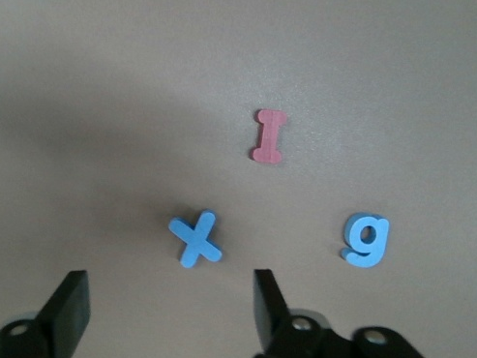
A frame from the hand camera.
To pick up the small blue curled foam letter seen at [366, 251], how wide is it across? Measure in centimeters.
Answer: 2.5
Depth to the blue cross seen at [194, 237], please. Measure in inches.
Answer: 9.0
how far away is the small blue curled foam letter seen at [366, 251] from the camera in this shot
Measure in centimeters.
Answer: 22.9
